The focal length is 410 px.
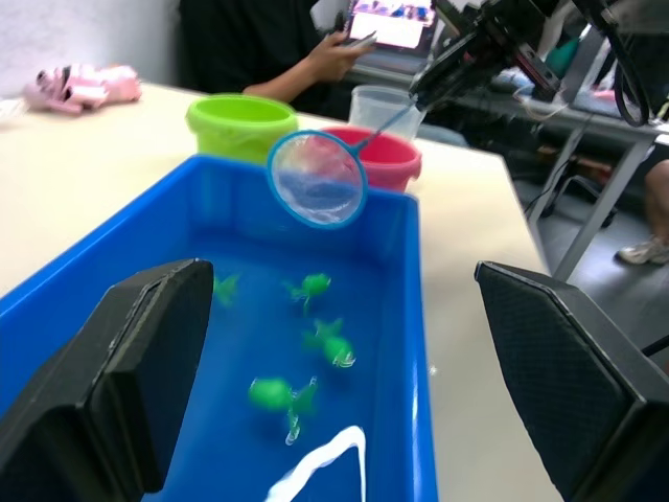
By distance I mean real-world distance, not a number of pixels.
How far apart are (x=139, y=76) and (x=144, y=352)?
95.7cm

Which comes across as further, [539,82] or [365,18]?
[365,18]

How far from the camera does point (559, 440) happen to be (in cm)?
6.7

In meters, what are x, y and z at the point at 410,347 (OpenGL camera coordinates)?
(0.037, -0.045, -0.190)

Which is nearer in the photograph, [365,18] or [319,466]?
[319,466]

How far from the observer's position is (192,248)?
338mm

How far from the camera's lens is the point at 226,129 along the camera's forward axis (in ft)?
1.250

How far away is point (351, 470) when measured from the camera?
196mm

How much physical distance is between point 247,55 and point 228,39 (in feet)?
0.181

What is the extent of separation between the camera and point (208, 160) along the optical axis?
32.8cm

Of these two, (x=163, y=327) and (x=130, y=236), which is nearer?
(x=163, y=327)

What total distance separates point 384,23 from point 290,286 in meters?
1.300

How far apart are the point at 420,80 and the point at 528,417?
0.303 meters

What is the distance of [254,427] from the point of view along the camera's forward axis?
8.25 inches

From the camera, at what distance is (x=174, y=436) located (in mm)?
71

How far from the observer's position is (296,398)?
0.219 m

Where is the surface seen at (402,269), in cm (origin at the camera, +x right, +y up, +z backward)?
(4.3, -1.1, -24.5)
